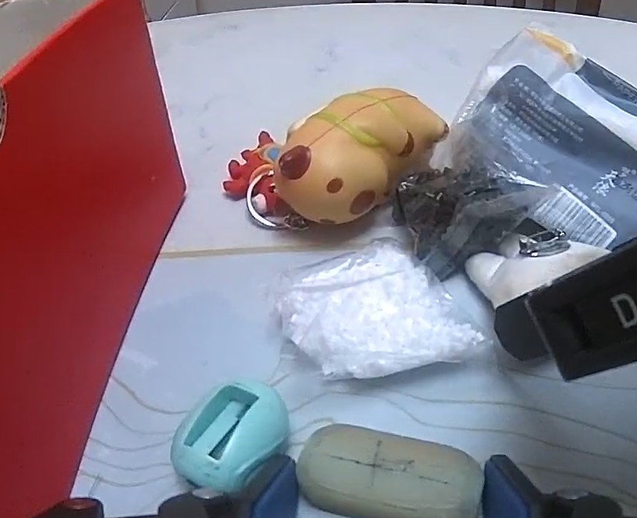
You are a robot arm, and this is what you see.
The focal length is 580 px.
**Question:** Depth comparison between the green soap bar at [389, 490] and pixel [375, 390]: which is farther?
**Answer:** pixel [375, 390]

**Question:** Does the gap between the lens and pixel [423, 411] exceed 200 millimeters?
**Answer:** no

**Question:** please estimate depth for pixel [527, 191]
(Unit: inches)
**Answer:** ~7.9 inches

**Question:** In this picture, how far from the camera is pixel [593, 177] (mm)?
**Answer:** ~195 millimeters

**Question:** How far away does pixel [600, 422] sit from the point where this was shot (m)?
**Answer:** ~0.155 meters

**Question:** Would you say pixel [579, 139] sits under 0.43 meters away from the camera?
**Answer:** yes

